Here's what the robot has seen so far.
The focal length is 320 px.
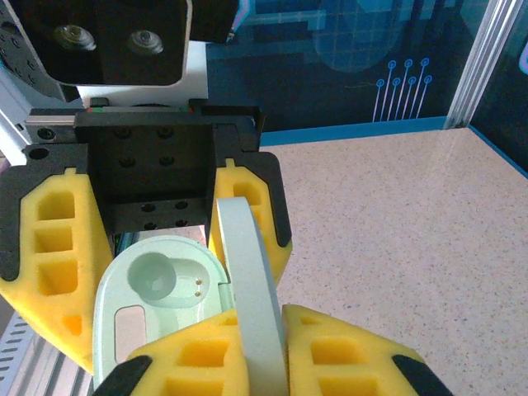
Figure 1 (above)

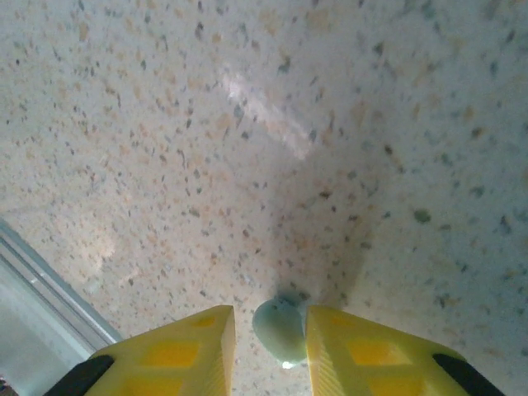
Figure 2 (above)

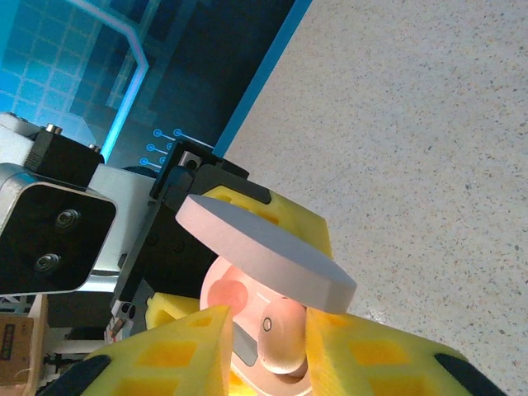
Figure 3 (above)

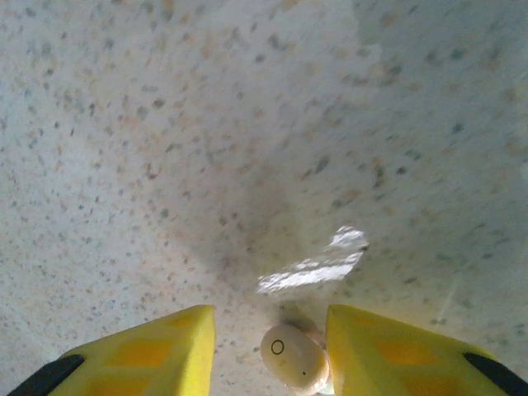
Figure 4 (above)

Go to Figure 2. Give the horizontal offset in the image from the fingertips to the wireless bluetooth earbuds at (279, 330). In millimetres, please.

right 3mm

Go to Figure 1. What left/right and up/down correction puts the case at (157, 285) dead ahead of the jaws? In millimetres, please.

left 36mm, then up 2mm

